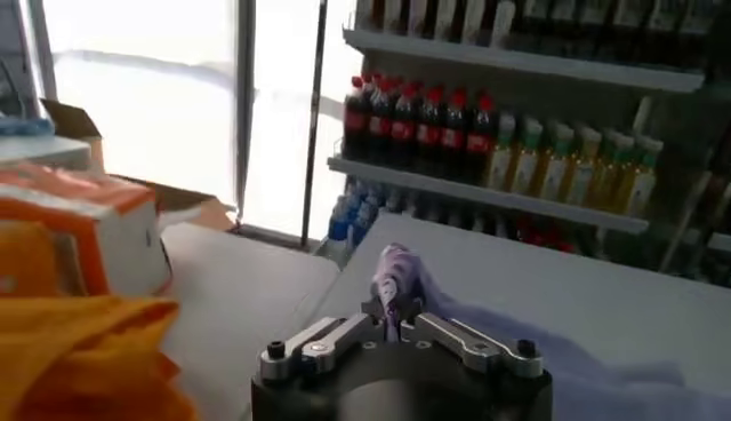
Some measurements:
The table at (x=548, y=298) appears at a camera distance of 43cm.
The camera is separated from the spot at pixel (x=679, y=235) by 88cm.
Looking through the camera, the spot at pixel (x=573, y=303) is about 42cm away.
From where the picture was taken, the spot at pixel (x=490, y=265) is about 48cm away.
